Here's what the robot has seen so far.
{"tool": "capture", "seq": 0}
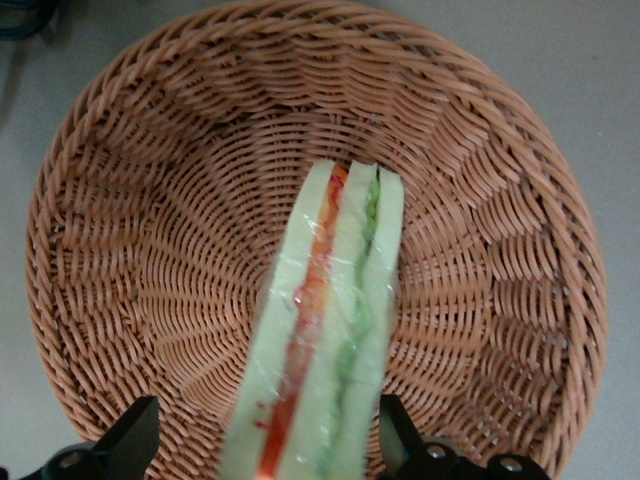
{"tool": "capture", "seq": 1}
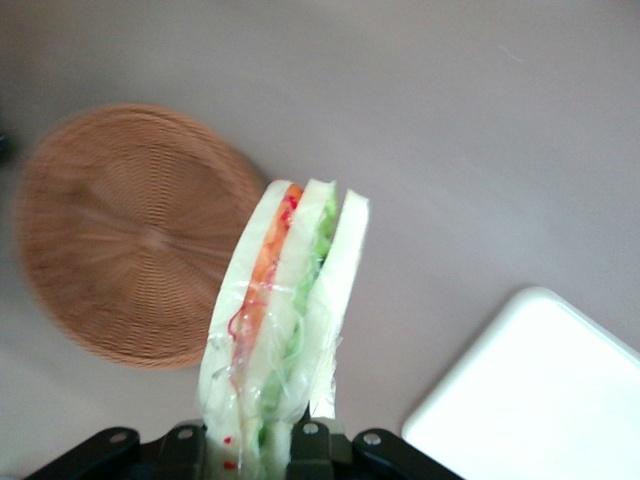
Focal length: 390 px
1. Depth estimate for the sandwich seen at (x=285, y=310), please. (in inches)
5.0 inches
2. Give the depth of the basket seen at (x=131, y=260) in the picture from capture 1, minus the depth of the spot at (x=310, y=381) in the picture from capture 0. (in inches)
13.2 inches
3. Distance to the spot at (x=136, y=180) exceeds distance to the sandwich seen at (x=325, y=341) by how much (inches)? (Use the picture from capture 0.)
3.2 inches
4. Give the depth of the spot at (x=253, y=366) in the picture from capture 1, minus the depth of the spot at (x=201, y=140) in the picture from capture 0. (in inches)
-4.0 inches
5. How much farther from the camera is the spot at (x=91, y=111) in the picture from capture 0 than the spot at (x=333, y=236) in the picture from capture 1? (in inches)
1.0 inches
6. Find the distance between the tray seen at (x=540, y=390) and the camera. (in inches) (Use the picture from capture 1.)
18.5 inches
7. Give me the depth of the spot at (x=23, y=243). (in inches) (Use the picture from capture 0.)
11.1 inches
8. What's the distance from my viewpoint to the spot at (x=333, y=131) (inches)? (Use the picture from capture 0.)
8.2 inches
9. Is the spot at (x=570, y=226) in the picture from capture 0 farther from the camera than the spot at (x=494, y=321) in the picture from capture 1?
no
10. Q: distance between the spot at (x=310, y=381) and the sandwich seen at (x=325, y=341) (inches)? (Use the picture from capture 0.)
0.6 inches
